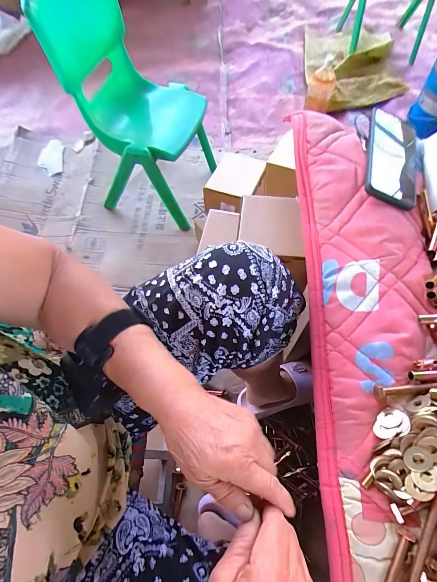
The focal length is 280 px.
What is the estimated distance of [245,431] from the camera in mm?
212

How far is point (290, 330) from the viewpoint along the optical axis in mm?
382

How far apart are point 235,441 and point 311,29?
1.923 metres

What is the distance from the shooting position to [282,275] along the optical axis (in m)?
0.324

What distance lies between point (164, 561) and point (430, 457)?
0.311 m

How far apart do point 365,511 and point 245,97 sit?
1376mm

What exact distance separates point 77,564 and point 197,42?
5.879ft

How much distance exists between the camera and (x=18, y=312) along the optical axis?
285 mm

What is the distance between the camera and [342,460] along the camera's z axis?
25.3cm

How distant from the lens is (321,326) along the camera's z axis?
13.31 inches

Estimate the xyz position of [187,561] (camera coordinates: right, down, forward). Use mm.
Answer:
(-38, 324, 268)

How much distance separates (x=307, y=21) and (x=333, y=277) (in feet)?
5.654

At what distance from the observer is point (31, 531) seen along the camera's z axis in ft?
0.701

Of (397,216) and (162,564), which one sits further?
(397,216)

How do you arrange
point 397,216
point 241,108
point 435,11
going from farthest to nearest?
point 435,11 > point 241,108 > point 397,216

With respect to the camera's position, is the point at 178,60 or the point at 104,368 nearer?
the point at 104,368

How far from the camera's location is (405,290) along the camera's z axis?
32.5 centimetres

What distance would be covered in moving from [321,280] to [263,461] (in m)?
0.238

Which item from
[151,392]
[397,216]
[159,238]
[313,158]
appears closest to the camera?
[151,392]

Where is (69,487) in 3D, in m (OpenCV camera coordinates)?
(-0.142, 0.190, 0.241)

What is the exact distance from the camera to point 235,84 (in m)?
1.310

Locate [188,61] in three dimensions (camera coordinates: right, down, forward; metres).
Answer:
(-0.098, -0.818, 1.279)

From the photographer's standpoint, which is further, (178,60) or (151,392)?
(178,60)
